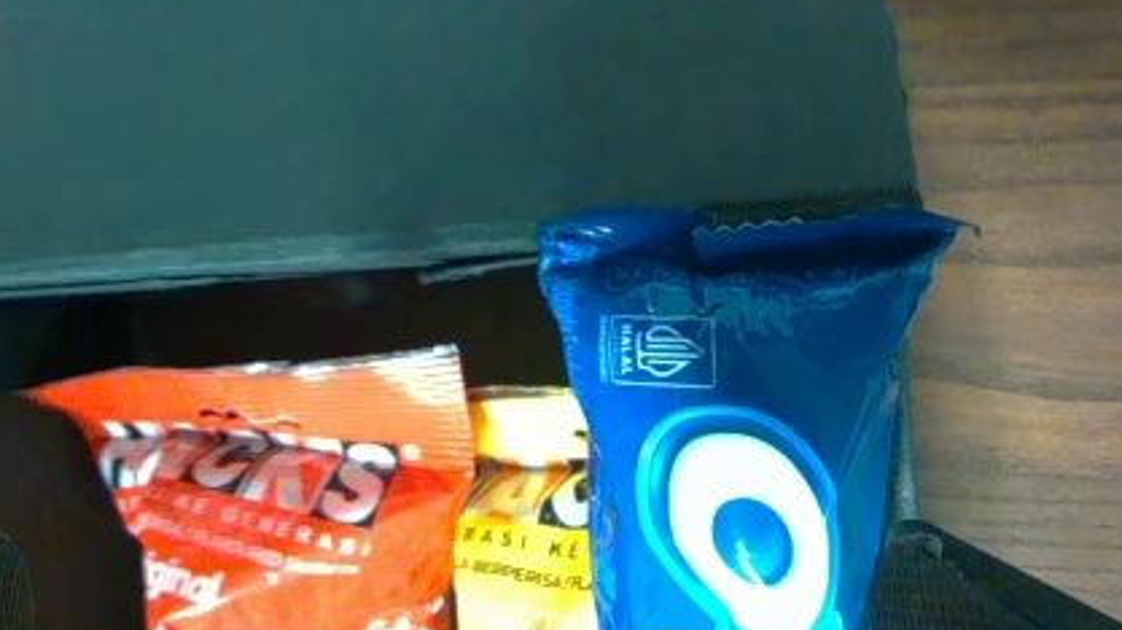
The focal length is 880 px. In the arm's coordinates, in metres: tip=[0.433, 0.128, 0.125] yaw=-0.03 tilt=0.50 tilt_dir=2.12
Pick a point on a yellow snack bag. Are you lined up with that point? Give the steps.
Yellow snack bag: pixel (523, 572)
Going straight down, the gripper lands at: (564, 441)
Error right in the image ≈ -0.007 m
Error up in the image ≈ -0.026 m
Image right, in the arm's axes = (cos(yaw), sin(yaw)) = (cos(-0.03), sin(-0.03)) = (1.000, -0.030)
Image up, in the arm's axes = (-sin(yaw), cos(yaw)) = (0.030, 1.000)
Move = error right * image right + error up * image up = -0.007 * (1.000, -0.030) + (-0.026) * (0.030, 1.000) = (-0.008, -0.026) m
New position = tip + move = (0.433, 0.128) + (-0.008, -0.026) = (0.425, 0.102) m
Length of the move = sqrt((-0.008)^2 + (-0.026)^2) = 0.027 m
Lined up (within 0.02 m)? 0.027 >= 0.02, so no
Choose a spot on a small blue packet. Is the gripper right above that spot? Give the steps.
Small blue packet: pixel (733, 327)
Going straight down, the gripper lands at: (564, 441)
Error right in the image ≈ 0.031 m
Error up in the image ≈ 0.027 m
Image right, in the arm's axes = (cos(yaw), sin(yaw)) = (cos(-0.03), sin(-0.03)) = (1.000, -0.030)
Image up, in the arm's axes = (-sin(yaw), cos(yaw)) = (0.030, 1.000)
Move = error right * image right + error up * image up = 0.031 * (1.000, -0.030) + 0.027 * (0.030, 1.000) = (0.032, 0.026) m
New position = tip + move = (0.433, 0.128) + (0.032, 0.026) = (0.465, 0.154) m
Length of the move = sqrt(0.032^2 + 0.026^2) = 0.041 m
Lined up (within 0.02 m)? 0.041 >= 0.02, so no
